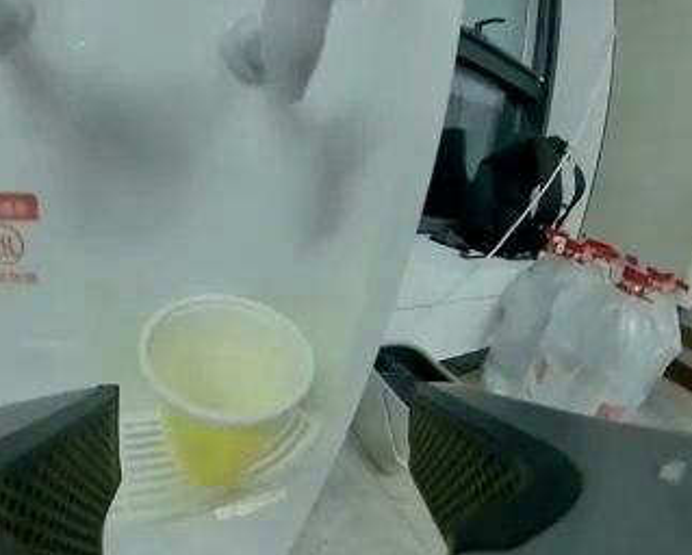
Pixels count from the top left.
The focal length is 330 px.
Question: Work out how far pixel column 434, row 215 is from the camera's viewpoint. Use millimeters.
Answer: 1284 mm.

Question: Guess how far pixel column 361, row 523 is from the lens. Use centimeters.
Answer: 56.6 cm.

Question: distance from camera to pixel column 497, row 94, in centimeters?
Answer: 132.4 cm.

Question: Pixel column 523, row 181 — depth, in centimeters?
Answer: 105.5 cm.

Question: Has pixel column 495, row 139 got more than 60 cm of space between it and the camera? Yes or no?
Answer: Yes.

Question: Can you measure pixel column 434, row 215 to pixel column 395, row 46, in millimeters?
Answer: 1191 mm.

